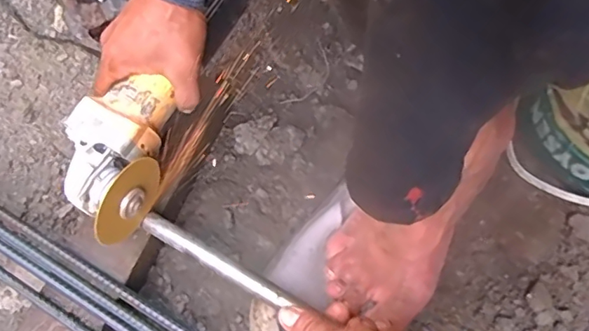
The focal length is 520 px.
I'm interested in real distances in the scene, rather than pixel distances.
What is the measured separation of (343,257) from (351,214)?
0.159 ft

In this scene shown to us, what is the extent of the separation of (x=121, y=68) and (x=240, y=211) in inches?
7.43

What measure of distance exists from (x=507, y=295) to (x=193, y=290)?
31.3 centimetres

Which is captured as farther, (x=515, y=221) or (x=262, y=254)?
(x=515, y=221)

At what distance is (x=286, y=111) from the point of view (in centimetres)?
62.3

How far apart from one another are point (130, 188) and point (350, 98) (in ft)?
1.051

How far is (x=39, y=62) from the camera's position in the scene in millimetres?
651

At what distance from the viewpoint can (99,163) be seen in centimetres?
42.0

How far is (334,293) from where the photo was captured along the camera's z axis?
1.583ft

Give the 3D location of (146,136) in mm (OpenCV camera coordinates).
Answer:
(-130, -25, 442)

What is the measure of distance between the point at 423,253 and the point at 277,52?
0.332 m

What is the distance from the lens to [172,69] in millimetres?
448

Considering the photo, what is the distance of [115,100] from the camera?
1.448 ft

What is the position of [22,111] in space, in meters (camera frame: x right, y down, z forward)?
(-0.337, -0.067, 0.612)

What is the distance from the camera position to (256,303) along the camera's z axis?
0.456 metres

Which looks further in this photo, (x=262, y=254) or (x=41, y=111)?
(x=41, y=111)

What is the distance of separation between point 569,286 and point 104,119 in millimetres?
480

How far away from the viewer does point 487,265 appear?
0.552m

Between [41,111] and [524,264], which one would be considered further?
[41,111]

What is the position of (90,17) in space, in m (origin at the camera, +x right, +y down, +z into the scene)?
(-0.244, -0.175, 0.603)

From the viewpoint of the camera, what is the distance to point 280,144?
0.591 meters
